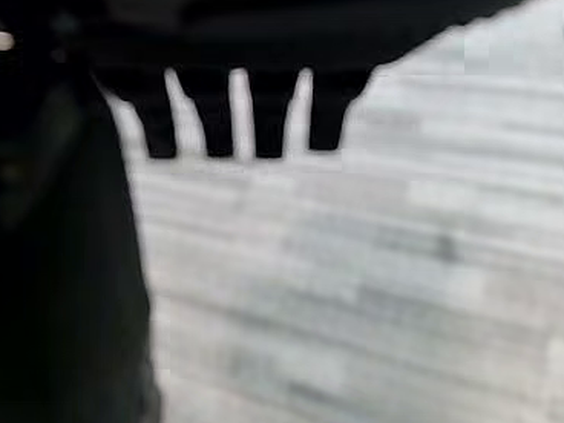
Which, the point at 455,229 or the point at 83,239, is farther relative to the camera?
the point at 455,229

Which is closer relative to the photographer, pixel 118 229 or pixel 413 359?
pixel 118 229

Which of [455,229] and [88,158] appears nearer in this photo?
[88,158]

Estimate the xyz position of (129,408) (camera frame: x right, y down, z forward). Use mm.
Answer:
(-25, 31, 77)

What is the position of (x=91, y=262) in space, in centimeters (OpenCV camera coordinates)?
(-2.5, 0.7, 6.1)

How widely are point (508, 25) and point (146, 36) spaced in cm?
77.7

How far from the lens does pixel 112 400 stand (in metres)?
0.073

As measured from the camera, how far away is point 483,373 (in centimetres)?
55.4

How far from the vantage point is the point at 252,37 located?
57mm

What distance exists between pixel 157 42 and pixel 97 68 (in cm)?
1.1

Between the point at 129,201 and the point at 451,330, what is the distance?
1.878 ft

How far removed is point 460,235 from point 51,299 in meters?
0.609

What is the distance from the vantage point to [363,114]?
69.7 cm

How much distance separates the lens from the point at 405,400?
561mm

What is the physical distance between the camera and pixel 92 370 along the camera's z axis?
2.65 inches

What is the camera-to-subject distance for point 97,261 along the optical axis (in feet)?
0.202

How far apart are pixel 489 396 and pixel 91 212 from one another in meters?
0.584

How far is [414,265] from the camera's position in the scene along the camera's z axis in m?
0.610

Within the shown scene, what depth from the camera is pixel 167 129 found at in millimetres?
114

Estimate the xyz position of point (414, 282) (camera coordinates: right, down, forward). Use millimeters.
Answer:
(167, 88, 603)

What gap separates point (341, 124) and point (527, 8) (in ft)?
2.395
